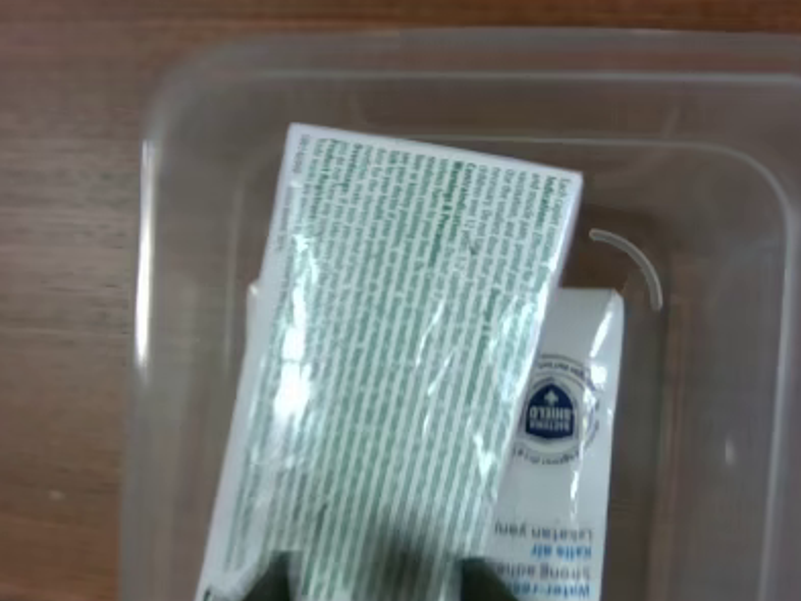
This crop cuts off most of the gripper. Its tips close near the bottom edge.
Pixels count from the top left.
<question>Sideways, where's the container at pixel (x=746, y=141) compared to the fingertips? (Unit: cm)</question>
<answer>Right: 10.7 centimetres</answer>
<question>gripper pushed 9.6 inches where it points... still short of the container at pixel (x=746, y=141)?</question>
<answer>No</answer>
